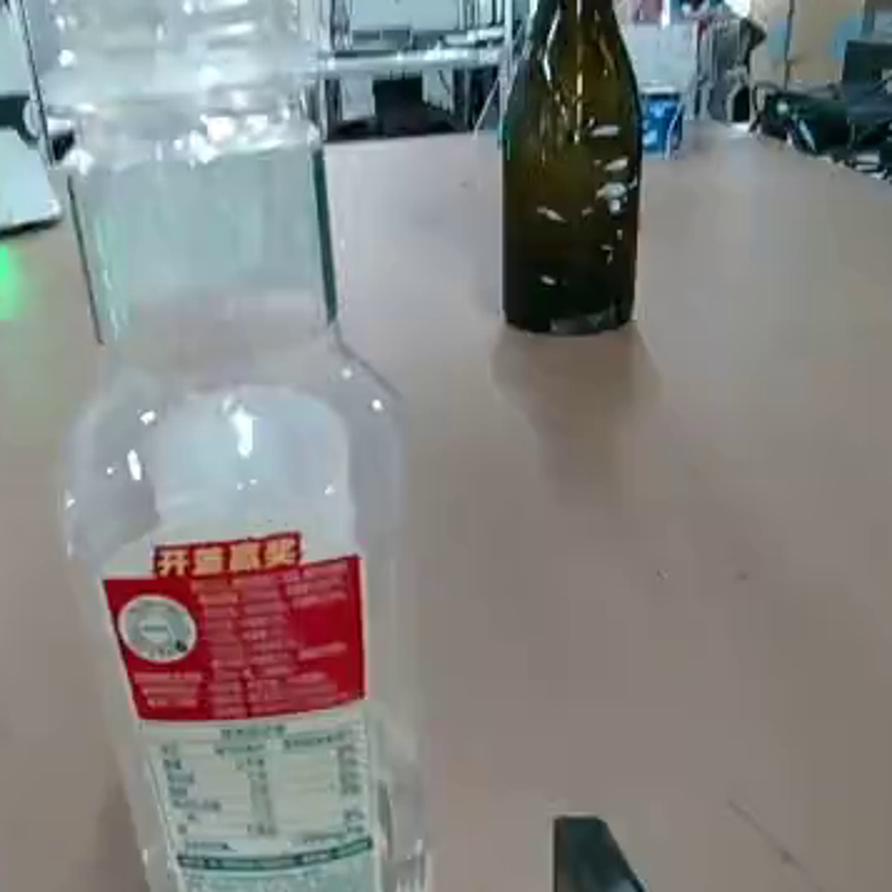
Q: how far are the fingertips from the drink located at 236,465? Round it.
~6 centimeters
